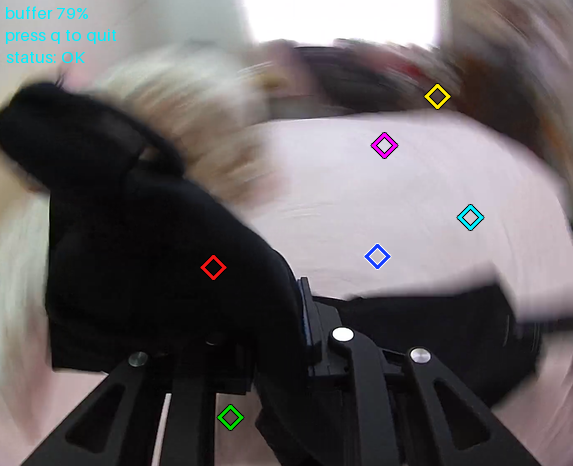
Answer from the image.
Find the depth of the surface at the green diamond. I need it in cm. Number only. 23.2
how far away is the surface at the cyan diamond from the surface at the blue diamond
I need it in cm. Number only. 25.4
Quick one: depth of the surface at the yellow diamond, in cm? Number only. 146.5
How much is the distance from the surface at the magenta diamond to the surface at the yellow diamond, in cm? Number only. 131.9
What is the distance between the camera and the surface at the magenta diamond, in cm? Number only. 74.8
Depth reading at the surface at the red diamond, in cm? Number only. 8.8
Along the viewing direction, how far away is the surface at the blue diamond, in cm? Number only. 40.6
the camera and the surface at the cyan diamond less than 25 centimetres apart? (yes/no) no
